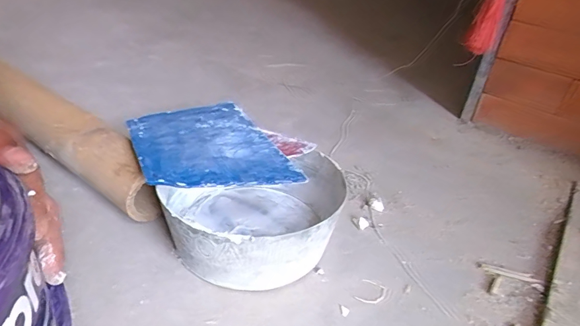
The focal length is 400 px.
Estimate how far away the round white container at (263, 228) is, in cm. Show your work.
Edges: (170, 236), (347, 195)
Physical span: about 18.9 cm
Apparent span = sqrt((347 - 170)^2 + (236 - 195)^2) = 182 px
Distance = focal length * physical span / apparent span = 400 * 18.9 / 182 = 41.5 cm
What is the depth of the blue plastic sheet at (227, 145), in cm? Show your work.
Edges: (144, 178), (303, 172)
Physical span: about 17.6 cm
Apparent span = sqrt((303 - 144)^2 + (178 - 172)^2) = 159 px
Distance = focal length * physical span / apparent span = 400 * 17.6 / 159 = 44.3 cm
